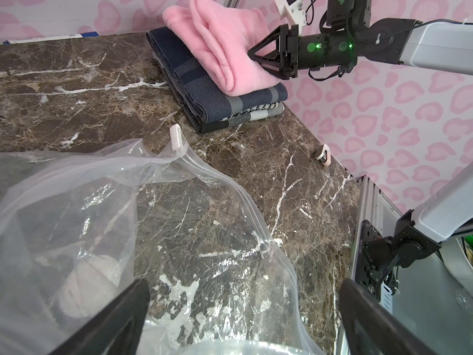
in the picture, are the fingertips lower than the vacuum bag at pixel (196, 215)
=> Yes.
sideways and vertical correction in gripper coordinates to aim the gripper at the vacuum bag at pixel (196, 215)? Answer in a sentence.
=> The sideways and vertical offset from the gripper's axis to the vacuum bag at pixel (196, 215) is 7.6 centimetres to the left and 10.9 centimetres down.
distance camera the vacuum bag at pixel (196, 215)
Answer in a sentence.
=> Relative to the camera, the vacuum bag at pixel (196, 215) sits at a depth of 32.1 centimetres.
